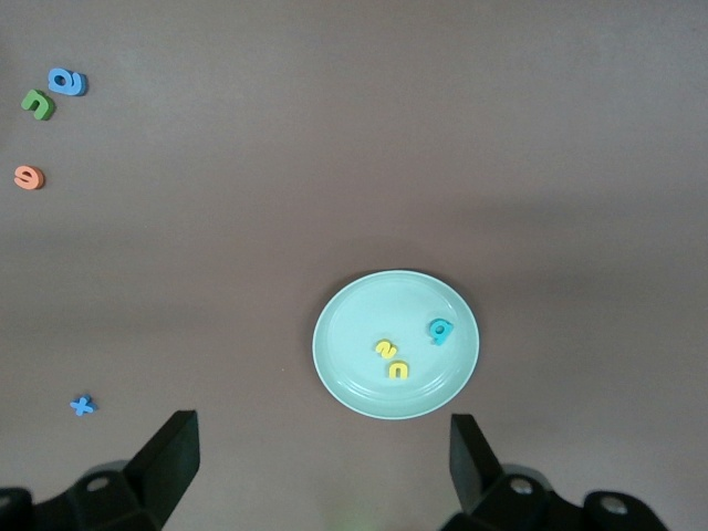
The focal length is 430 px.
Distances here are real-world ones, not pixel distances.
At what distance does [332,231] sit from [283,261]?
68 millimetres

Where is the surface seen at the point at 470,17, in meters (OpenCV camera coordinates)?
(0.114, -0.250, 0.424)

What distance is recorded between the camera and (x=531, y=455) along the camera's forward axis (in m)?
0.59

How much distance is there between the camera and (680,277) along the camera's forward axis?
19.91 inches

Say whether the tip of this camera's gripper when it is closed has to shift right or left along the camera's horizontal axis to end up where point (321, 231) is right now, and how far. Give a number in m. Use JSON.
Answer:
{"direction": "left", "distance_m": 0.030}

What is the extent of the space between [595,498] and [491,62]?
1.431 ft

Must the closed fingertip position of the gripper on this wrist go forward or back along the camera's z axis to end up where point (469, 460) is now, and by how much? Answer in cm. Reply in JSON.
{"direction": "back", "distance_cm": 4.2}

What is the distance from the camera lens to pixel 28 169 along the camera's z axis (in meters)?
0.46

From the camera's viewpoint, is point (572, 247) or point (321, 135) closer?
point (321, 135)

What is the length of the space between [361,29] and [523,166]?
0.735 ft

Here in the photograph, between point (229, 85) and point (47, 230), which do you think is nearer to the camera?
point (229, 85)

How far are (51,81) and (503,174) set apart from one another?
1.588 ft

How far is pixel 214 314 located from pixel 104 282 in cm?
13.6

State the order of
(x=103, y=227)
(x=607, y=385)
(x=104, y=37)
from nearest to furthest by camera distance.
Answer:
(x=104, y=37) < (x=103, y=227) < (x=607, y=385)

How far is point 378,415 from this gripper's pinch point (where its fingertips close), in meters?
0.40

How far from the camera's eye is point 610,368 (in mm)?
544

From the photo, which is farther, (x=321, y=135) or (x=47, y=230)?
(x=47, y=230)

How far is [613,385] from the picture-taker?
21.72 inches

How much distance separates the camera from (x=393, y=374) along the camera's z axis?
1.775 ft

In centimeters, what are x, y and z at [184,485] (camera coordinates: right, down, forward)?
(-5.5, 6.9, 13.5)

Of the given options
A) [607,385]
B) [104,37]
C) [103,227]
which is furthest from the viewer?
[607,385]

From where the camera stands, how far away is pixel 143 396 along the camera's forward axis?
22.14 inches

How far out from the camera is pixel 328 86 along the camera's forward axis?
1.458ft

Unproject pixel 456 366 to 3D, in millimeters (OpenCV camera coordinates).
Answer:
(123, 123, 528)

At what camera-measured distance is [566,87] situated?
44.3 centimetres

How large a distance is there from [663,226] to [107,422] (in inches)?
29.17

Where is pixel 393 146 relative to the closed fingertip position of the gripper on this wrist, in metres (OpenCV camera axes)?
(0.050, -0.190, 0.299)
